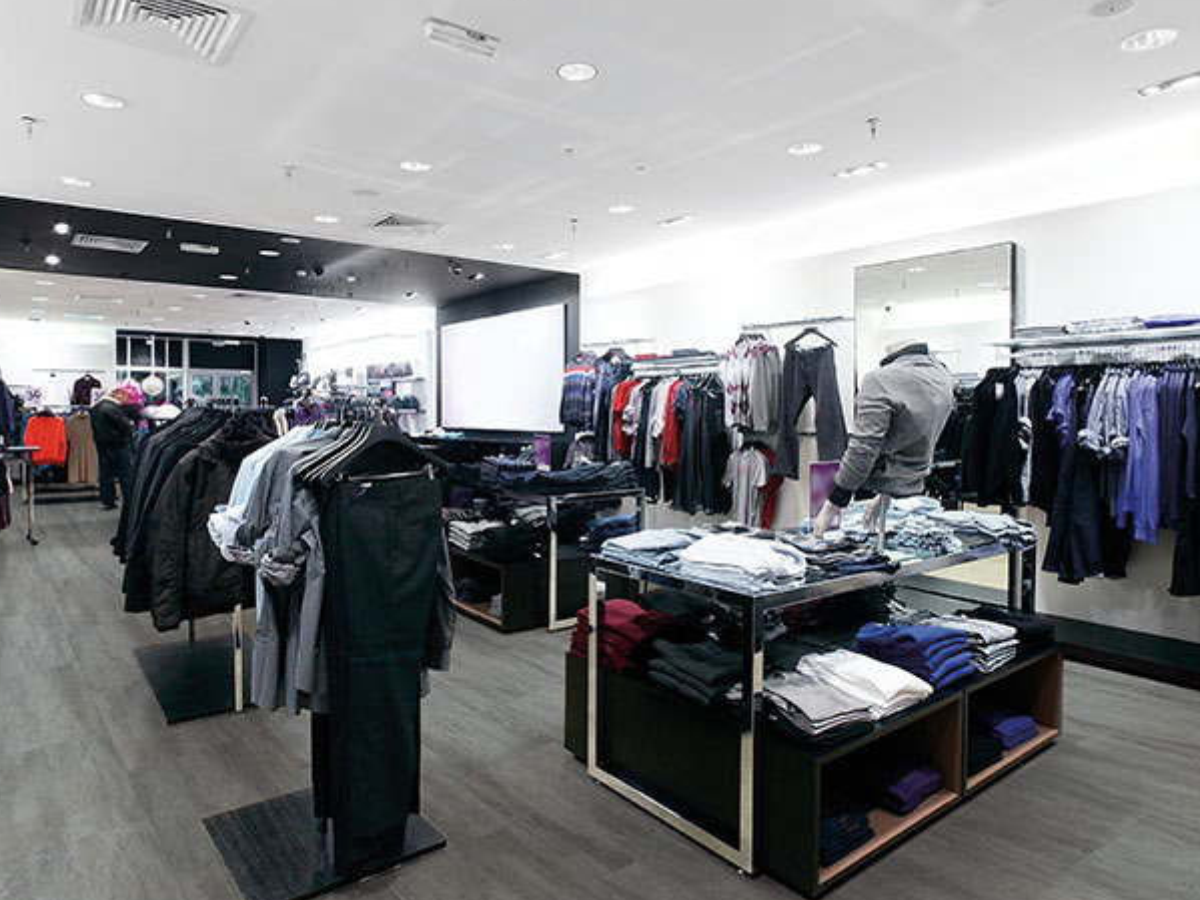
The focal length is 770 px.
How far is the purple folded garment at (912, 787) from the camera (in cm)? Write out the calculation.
Edge pixels: (886, 808), (935, 769)
True size ≈ 21.9 cm
Size in pixels = √((935 - 886)² + (808 - 769)²) = 63 px
Depth = focal length × true size / size in pixels = 770 × 21.9 / 63 = 267.7 cm
